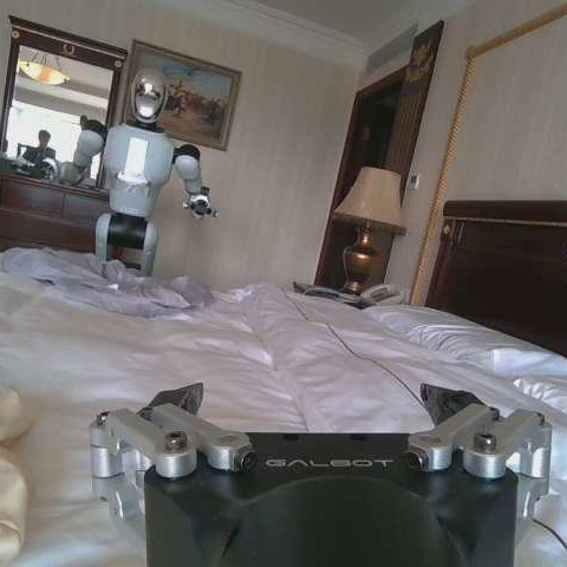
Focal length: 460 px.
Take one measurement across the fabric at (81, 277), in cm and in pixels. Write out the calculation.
Physical size ≈ 62.8 cm
Edge pixels: (0, 258), (202, 306)
Size in pixels = sqrt((202 - 0)^2 + (306 - 258)^2) = 208 px
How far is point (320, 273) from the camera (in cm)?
395.5
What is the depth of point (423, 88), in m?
2.761
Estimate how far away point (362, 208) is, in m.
2.552
